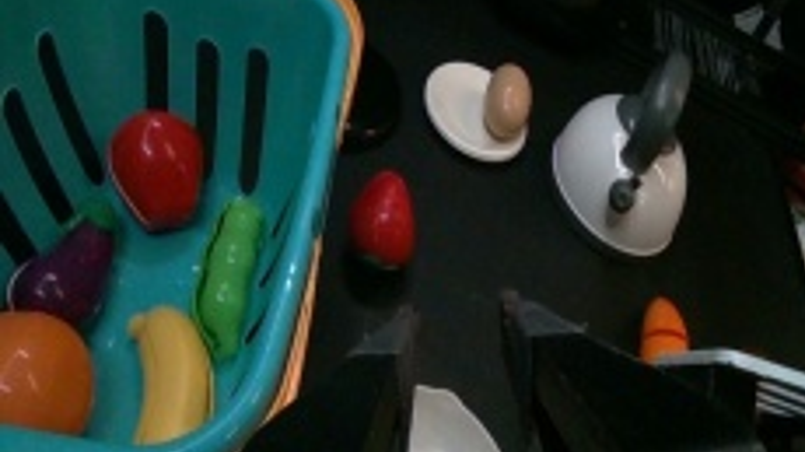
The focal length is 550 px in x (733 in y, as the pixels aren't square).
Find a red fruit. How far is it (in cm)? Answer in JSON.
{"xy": [379, 222], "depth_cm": 37.8}
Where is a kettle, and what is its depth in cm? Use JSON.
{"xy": [621, 169], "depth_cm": 48.1}
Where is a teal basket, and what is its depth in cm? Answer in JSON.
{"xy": [113, 8], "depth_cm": 33.0}
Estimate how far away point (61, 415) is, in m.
0.253
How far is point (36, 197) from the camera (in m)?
0.308
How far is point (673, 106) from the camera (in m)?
0.460
